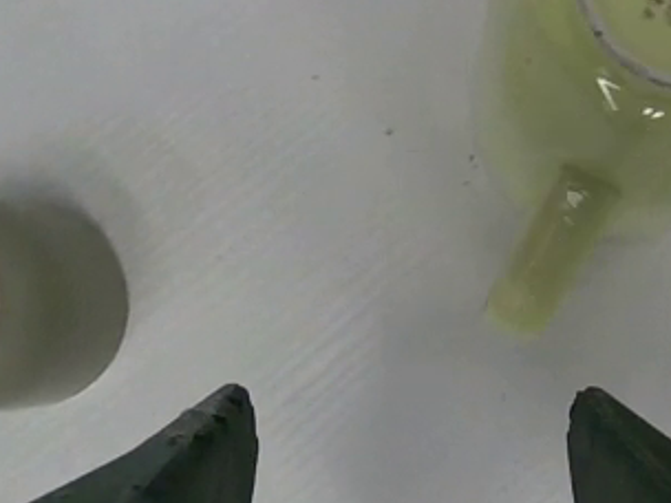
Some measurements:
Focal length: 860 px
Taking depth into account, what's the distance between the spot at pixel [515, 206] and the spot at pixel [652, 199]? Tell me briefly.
Close to 8.5 cm.
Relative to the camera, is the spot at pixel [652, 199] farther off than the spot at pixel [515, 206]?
nope
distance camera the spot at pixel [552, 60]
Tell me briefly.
16.4 cm from the camera.
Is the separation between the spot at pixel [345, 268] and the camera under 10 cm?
nope
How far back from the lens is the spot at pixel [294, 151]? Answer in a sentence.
The spot at pixel [294, 151] sits about 27.8 cm away.
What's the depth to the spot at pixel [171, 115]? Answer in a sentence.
Its depth is about 28.6 cm.
